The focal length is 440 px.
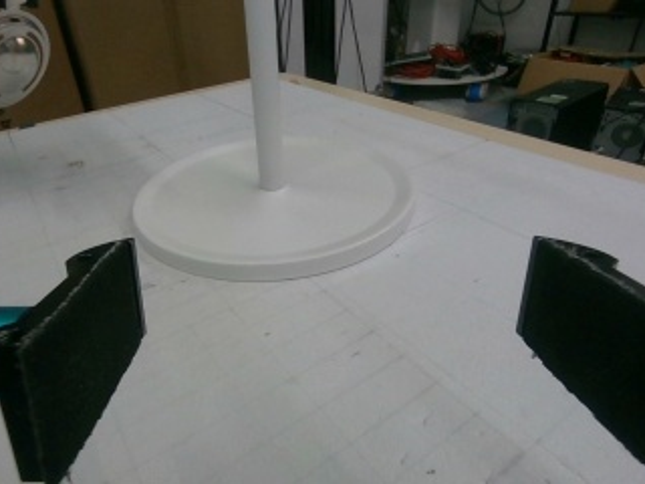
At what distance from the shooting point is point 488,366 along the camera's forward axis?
7.74 inches

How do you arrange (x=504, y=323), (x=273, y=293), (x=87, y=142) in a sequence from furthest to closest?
(x=87, y=142) > (x=273, y=293) > (x=504, y=323)

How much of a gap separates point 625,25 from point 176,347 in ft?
12.542

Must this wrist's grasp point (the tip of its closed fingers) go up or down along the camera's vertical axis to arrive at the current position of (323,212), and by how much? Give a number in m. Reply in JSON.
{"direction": "up", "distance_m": 0.026}

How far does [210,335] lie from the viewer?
0.213 m

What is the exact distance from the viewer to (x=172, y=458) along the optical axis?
0.158 m

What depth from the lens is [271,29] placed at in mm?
271

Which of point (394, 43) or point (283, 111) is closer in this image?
point (283, 111)

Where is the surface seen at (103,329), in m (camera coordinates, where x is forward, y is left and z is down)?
(0.076, 0.040, 0.016)

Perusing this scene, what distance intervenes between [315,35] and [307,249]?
4.516 ft

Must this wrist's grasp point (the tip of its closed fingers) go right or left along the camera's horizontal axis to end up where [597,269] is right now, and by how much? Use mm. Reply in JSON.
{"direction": "right", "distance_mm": 49}

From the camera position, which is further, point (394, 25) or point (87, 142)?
point (394, 25)

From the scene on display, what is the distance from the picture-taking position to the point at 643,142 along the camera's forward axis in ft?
5.118

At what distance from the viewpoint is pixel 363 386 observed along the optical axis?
7.37 inches

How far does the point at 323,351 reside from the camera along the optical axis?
20.4 cm

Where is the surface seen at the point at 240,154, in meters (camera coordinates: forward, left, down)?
(0.391, 0.074, -0.079)

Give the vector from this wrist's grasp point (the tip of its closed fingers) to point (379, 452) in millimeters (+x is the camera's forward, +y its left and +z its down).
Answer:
(49, -22, 70)

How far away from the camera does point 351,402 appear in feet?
0.591

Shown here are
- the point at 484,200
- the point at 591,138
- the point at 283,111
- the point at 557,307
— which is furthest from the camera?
the point at 591,138

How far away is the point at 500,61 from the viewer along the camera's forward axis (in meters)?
3.205

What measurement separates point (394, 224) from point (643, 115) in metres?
1.678

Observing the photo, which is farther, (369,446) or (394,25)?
(394,25)

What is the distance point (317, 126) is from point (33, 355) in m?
0.460

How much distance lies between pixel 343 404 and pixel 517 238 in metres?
0.167

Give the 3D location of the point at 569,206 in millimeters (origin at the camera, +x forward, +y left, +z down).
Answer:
(316, -169, -24)

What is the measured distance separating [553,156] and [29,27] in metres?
0.424

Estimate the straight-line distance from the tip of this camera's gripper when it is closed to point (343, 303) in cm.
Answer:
12.4
